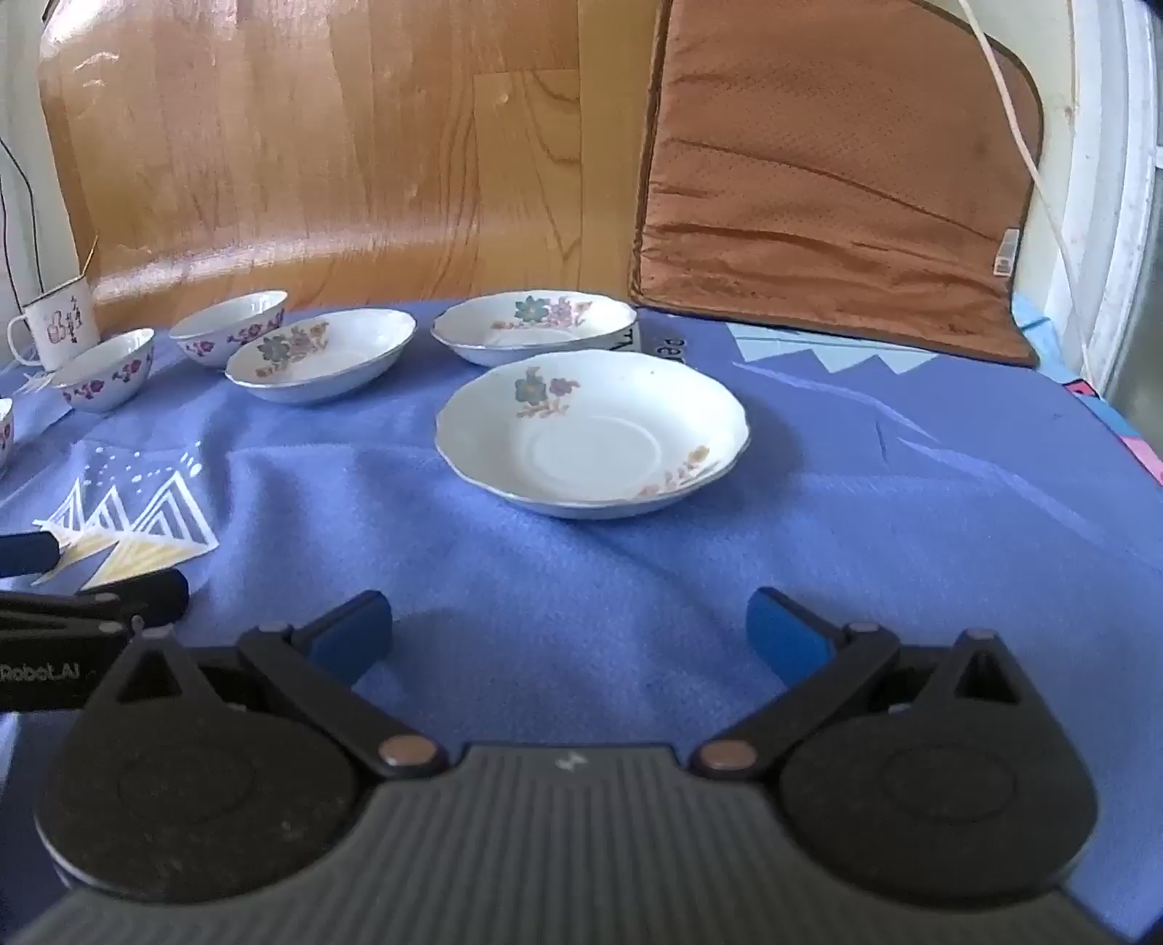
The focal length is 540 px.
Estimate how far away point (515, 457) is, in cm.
21.5
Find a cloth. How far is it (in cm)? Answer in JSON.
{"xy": [930, 496], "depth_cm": 18.5}
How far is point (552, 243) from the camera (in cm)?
43.6
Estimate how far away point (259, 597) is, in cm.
15.6
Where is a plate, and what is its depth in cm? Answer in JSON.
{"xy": [571, 435], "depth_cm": 22.9}
